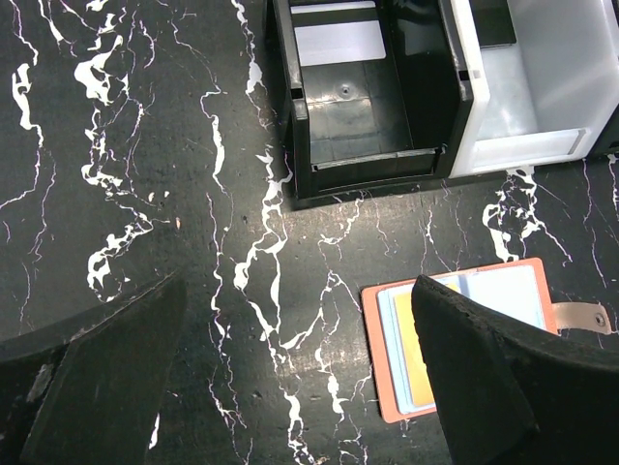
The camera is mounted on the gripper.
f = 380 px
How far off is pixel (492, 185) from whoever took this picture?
12.8 in.
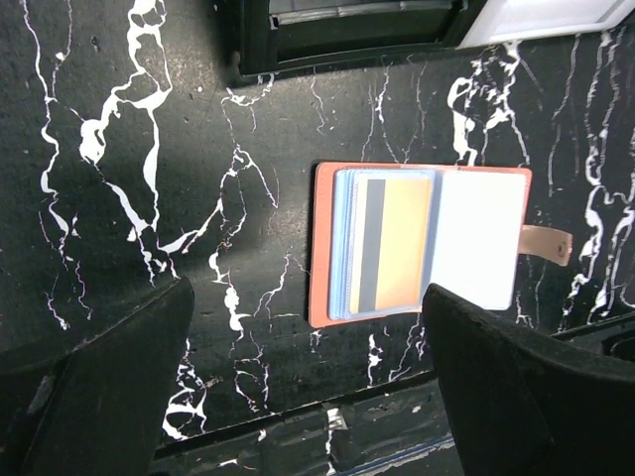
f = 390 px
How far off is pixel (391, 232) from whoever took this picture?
9.7 in.
